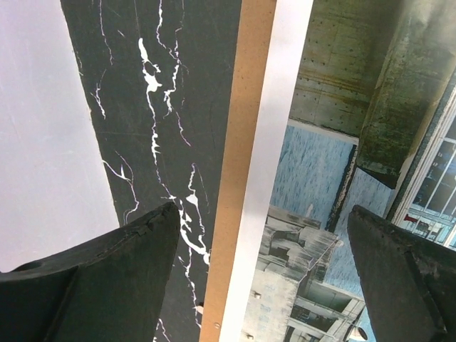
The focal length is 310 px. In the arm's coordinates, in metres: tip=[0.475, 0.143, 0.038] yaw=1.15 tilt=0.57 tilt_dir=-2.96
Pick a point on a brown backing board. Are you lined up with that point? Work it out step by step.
Brown backing board: at (236, 164)
Going straight down, the gripper lands at: (273, 196)
Offset right in the picture ≈ -0.020 m
Offset up in the picture ≈ 0.015 m
Picture right, in the arm's axes = (cos(yaw), sin(yaw)) = (cos(1.15), sin(1.15)) = (0.408, 0.913)
Picture up, in the arm's axes = (-sin(yaw), cos(yaw)) = (-0.913, 0.408)
Move = offset right × picture right + offset up × picture up = -0.020 × (0.408, 0.913) + 0.015 × (-0.913, 0.408) = (-0.022, -0.012) m
New position = tip + move = (0.475, 0.143) + (-0.022, -0.012) = (0.453, 0.131) m
Distance to move = √((-0.022)² + (-0.012)²) = 0.025 m
Lined up (within 0.02 m)? 0.025 ≥ 0.02, so no
